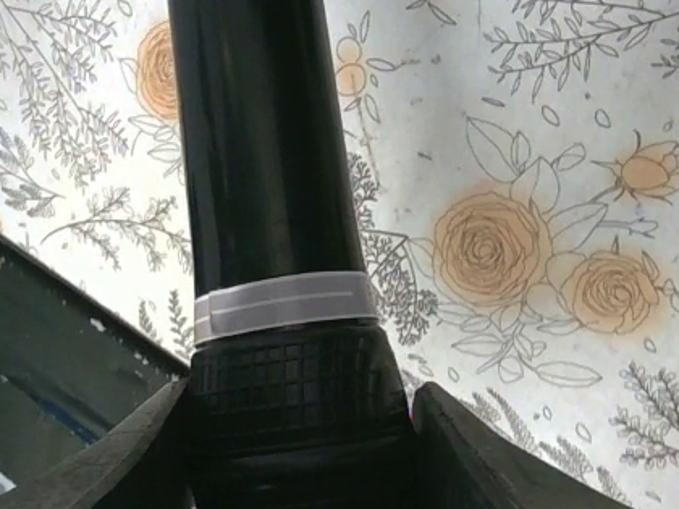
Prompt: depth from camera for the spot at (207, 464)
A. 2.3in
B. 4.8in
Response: B

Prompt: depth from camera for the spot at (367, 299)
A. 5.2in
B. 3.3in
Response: A

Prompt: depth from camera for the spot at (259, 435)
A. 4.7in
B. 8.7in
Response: A

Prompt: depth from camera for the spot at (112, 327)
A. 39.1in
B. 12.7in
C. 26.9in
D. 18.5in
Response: B

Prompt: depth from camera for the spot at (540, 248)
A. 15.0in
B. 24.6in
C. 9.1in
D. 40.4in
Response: C

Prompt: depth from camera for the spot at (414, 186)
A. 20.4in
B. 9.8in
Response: B

